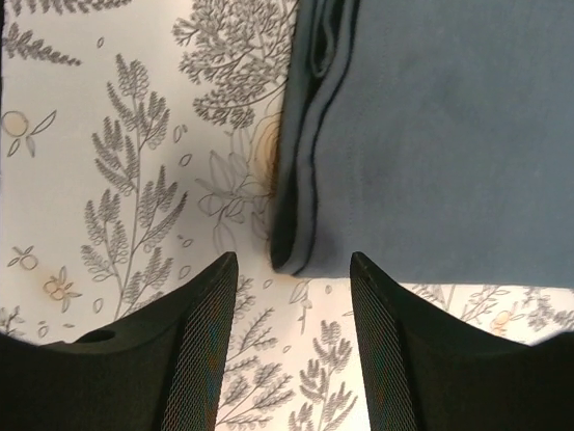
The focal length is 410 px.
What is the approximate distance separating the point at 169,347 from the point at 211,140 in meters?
0.101

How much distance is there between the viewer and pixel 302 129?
0.529ft

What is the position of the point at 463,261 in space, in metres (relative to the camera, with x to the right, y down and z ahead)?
(0.091, 0.023, 0.207)

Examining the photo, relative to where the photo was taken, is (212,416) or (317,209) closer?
(212,416)

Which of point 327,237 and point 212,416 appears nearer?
point 212,416

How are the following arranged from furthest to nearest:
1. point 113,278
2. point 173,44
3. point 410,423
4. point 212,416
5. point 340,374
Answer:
1. point 340,374
2. point 113,278
3. point 173,44
4. point 212,416
5. point 410,423

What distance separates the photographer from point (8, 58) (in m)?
0.135

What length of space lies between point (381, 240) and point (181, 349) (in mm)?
130

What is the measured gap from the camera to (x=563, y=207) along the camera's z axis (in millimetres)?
212

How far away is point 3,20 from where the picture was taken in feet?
0.434

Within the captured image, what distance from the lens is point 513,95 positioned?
0.183 metres

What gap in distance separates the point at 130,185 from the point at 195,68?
0.166 feet

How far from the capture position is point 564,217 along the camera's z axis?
0.214m

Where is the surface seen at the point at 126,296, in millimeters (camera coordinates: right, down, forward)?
(-67, 34, 171)

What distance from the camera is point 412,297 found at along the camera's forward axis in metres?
0.099

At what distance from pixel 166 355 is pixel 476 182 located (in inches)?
6.74

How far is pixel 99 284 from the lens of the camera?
0.166m

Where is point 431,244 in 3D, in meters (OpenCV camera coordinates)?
(0.071, 0.014, 0.199)

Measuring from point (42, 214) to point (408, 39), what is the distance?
0.157 m

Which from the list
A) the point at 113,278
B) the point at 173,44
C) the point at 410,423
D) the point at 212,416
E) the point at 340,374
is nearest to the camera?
the point at 410,423

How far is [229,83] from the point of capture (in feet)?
0.504

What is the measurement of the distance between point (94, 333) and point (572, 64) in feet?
0.729

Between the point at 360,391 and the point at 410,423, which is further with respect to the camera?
the point at 360,391
